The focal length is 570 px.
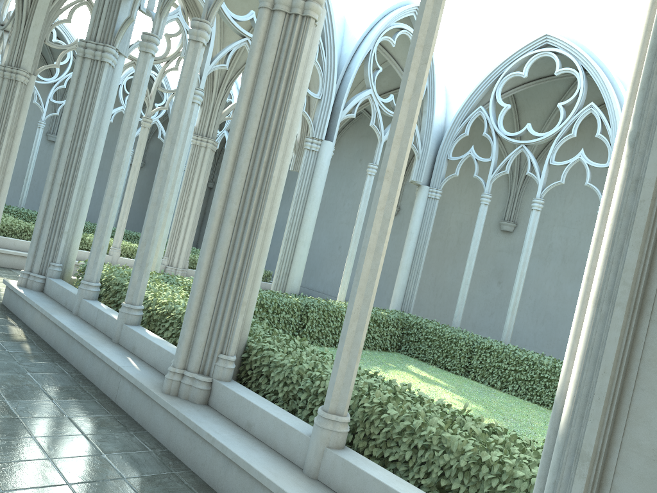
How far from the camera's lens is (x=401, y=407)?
14.2 ft

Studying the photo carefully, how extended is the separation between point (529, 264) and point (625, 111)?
14377 mm

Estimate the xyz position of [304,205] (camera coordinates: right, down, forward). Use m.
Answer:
(-0.49, -0.84, 11.48)

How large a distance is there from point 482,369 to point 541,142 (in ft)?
16.8

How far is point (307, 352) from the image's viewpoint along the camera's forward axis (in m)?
5.45

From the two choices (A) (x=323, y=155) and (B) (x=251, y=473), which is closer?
(B) (x=251, y=473)

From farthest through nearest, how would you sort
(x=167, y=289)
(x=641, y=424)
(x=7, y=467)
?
(x=167, y=289) → (x=7, y=467) → (x=641, y=424)

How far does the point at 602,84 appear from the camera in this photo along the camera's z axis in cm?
1162

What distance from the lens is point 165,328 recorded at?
643 centimetres

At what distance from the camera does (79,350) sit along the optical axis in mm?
6236

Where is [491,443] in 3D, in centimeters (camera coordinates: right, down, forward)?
(105, 127, 367)

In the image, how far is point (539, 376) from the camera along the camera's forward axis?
1052cm

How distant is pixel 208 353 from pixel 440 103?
11.7m

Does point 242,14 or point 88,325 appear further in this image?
point 242,14

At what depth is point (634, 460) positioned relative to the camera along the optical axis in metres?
2.37

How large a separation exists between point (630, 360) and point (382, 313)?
9.90m

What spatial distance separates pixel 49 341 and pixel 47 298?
3.73ft

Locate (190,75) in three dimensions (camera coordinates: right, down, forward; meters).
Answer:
(-1.54, -1.91, 6.34)

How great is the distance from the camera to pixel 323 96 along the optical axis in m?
11.4

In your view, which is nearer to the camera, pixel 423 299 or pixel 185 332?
pixel 185 332

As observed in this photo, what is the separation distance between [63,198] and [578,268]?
12.9 metres

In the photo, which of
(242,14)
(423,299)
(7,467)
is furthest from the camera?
(423,299)

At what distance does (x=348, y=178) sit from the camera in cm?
2255
